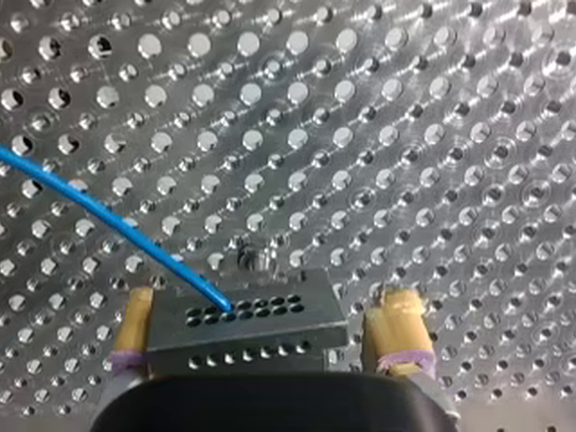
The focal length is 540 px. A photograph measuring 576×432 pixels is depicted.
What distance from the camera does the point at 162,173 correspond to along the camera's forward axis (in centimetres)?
28.5

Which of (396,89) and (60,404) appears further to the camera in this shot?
(60,404)

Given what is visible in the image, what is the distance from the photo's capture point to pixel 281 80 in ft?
0.890

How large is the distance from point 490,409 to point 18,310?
1.013ft

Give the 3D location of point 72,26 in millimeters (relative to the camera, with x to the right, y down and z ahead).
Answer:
(-100, -89, 253)

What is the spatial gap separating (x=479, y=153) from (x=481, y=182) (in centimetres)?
1.7

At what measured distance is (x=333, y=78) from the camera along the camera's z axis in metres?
0.273

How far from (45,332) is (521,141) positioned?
0.290 m

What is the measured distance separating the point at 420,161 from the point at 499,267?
0.087 m

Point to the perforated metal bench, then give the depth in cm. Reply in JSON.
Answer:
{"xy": [445, 135], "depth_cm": 29.0}

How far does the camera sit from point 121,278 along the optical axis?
0.309 m

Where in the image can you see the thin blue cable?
[67, 191]

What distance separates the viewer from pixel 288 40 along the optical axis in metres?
0.264

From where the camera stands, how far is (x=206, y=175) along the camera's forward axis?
28.8 cm

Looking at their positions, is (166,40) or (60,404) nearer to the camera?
(166,40)

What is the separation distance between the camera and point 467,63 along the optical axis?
276 millimetres

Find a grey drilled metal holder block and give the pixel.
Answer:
(245, 335)

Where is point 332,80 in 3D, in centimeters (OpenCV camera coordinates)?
(2.2, -6.8, 27.3)

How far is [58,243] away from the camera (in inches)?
11.66
